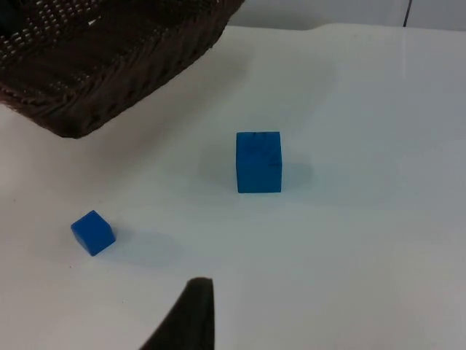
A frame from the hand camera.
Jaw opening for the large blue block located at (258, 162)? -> 0.048 m
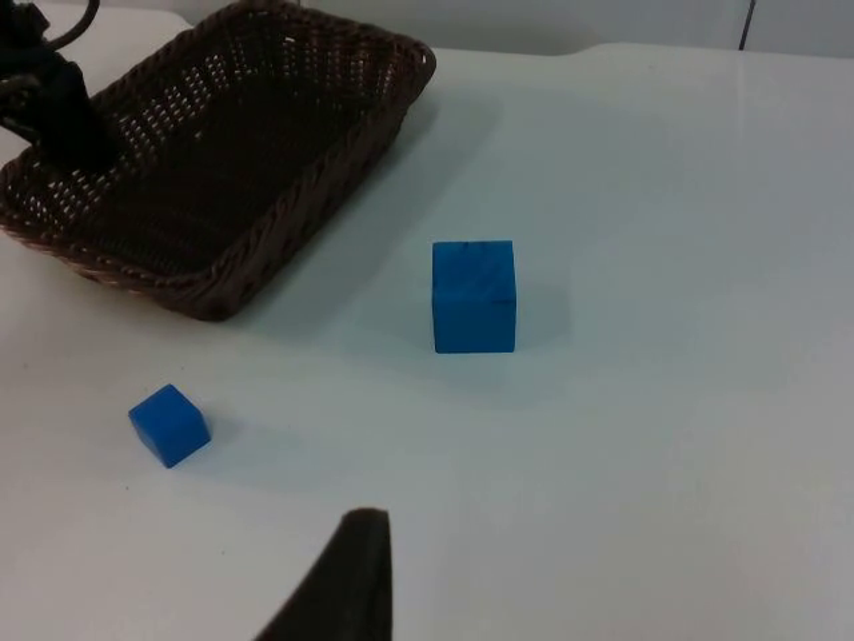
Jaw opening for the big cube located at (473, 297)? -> 0.048 m
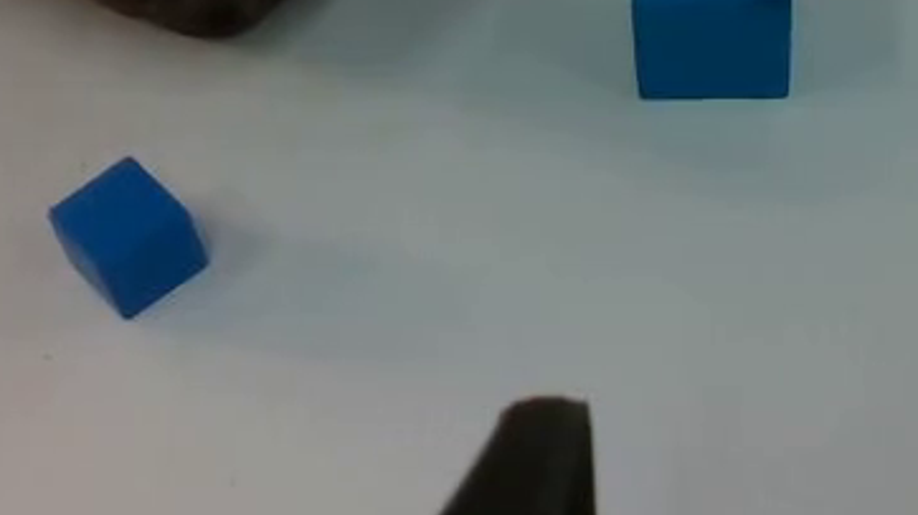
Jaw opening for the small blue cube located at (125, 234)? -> 0.035 m
